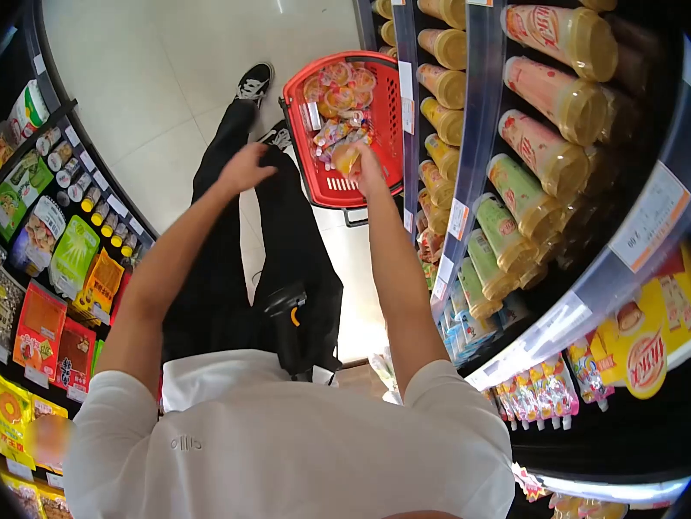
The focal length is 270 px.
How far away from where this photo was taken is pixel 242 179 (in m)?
0.419

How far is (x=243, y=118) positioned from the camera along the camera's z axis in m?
0.647

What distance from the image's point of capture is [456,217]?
48.2cm

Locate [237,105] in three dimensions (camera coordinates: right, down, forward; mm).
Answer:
(-325, -463, 653)

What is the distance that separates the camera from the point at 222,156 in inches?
22.93

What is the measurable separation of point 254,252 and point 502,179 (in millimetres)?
800

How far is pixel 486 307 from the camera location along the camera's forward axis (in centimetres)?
50.9

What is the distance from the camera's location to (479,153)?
347 mm

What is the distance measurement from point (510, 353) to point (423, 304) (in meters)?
0.182

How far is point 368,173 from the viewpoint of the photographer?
511 mm

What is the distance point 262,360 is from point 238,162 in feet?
1.146

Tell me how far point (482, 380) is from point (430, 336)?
26.0cm

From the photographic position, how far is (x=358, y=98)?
722 millimetres

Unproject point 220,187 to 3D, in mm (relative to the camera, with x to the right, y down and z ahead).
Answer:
(-208, -121, 398)

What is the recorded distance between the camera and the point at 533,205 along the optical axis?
0.942 feet

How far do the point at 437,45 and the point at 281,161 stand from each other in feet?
1.955

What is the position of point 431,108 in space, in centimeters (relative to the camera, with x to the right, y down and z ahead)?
(18.8, -33.2, 49.4)
